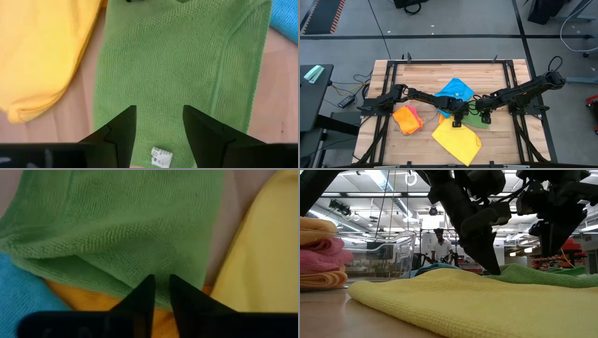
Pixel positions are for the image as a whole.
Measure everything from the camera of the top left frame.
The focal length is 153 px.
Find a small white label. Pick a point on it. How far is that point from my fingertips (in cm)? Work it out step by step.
Where the fingertips would meet: at (164, 110), depth ≈ 10.9 cm
Small white label: at (160, 156), depth ≈ 16.6 cm
Forward = object depth - fingertip depth = 16.6 - 10.9 = 5.7 cm
Right of the fingertips ≈ 0.2 cm
Down from the fingertips ≈ 6.0 cm
Distance = √(forward² + right² + down²) = √(5.7² + 0.2² + 6.0²) = 8.3 cm
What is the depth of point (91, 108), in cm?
18.9
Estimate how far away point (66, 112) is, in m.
0.194
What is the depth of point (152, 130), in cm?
17.5
